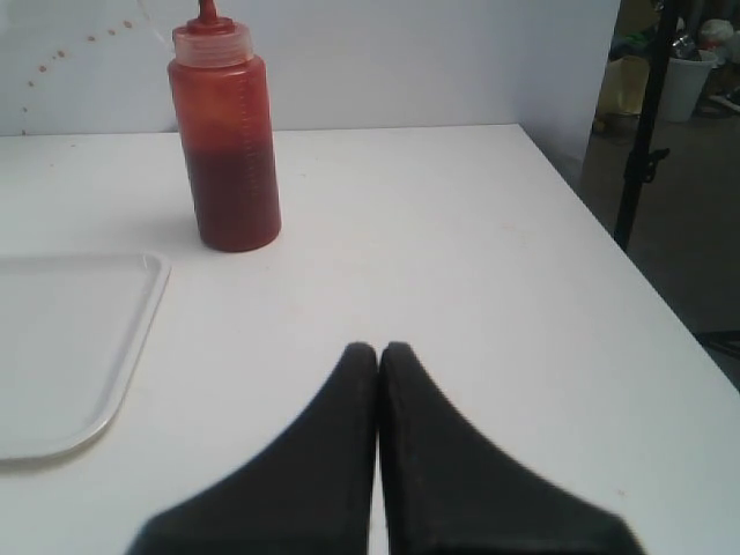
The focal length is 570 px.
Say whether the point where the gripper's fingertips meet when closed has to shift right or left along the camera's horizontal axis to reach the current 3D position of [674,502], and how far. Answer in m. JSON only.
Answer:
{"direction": "right", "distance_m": 0.156}

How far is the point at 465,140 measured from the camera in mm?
716

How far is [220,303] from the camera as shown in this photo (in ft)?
1.421

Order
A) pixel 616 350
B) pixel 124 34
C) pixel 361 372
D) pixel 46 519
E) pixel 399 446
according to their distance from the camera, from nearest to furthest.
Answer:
1. pixel 399 446
2. pixel 361 372
3. pixel 46 519
4. pixel 616 350
5. pixel 124 34

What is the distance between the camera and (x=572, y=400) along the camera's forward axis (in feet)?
1.164

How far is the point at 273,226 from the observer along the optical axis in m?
0.506

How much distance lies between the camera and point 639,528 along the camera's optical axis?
0.284m

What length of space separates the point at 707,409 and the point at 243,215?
36.1 cm

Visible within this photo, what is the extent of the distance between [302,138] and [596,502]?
543mm

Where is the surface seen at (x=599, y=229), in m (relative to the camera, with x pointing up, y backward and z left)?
(0.026, -0.532, -0.214)

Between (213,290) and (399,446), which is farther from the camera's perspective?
(213,290)

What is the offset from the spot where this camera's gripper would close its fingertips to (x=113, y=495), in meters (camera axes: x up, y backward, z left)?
(-0.089, -0.177, 0.133)

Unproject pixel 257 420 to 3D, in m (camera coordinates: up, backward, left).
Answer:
(-0.097, -0.339, 0.066)

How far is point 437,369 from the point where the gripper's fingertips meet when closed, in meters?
0.263

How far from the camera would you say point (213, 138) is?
0.441m

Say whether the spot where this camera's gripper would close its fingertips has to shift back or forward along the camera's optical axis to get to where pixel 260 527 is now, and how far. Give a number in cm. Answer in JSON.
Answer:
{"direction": "back", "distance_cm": 6.6}

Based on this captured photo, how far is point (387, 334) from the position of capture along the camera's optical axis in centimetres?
40.4

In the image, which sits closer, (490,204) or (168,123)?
(490,204)

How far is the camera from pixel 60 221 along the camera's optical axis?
53.4cm

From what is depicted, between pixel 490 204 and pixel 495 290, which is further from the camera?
pixel 490 204

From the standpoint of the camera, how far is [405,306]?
43.1 centimetres

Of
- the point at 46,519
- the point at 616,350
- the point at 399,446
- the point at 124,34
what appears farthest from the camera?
the point at 124,34

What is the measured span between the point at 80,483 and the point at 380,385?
0.891 feet

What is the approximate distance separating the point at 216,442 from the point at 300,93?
1.646 ft

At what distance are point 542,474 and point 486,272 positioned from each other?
0.193 metres

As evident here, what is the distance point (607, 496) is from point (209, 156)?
1.165 feet

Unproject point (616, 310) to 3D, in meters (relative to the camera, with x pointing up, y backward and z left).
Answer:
(-0.040, -0.430, -0.186)
